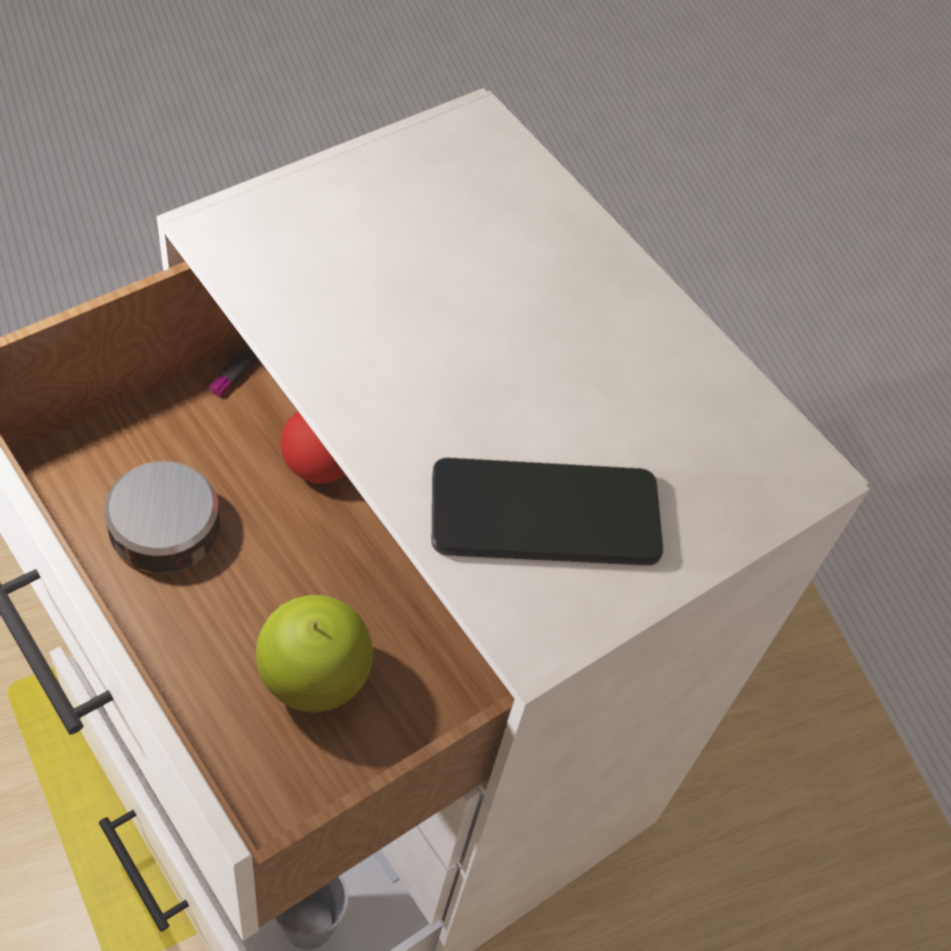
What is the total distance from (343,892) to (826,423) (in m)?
1.654

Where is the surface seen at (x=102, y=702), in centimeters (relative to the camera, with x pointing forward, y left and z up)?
(88.7, 24.5, -14.9)

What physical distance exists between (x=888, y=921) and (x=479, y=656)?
72.7cm

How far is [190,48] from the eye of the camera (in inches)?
121.18

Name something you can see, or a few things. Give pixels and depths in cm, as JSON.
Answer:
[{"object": "plug", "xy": [233, 372], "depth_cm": 113.2}, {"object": "can", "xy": [162, 516], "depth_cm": 102.1}]

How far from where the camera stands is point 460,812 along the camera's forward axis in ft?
3.285

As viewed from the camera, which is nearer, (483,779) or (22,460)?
(483,779)

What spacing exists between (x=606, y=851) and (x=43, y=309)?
1.687m

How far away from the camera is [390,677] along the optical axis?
1007mm

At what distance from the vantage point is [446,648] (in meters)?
1.025

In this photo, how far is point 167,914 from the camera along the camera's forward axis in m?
1.308

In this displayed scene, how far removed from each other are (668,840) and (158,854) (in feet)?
1.812

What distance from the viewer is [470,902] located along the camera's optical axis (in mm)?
1198

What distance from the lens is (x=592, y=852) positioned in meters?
1.403

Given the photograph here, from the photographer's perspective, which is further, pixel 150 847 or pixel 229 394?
pixel 150 847

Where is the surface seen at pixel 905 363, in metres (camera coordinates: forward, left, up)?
(2.782, -0.887, 0.230)

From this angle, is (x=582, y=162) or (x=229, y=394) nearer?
(x=229, y=394)

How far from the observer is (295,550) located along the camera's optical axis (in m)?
1.058
